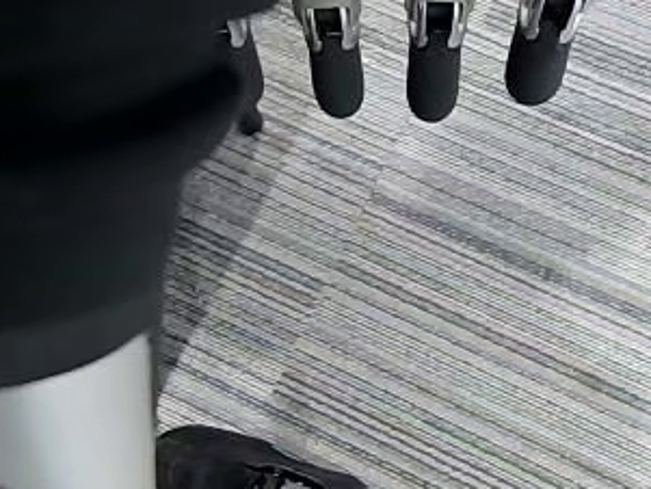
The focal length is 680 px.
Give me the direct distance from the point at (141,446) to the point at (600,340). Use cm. 50.7 cm
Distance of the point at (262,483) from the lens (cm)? 51.5 cm
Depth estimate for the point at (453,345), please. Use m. 0.544 m
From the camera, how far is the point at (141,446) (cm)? 8.8 cm
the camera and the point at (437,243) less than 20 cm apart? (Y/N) N
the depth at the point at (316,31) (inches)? 6.8 in
